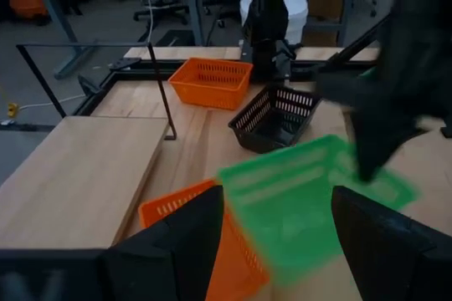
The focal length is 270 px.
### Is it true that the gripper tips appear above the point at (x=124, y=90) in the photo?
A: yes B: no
B

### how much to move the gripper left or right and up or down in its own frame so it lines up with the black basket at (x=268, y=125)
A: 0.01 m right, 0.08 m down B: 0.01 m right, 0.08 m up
A

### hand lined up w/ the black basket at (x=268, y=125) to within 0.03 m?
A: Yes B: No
B

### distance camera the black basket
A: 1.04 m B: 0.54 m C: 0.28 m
B

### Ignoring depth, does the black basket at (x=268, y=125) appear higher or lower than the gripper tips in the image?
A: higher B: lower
A

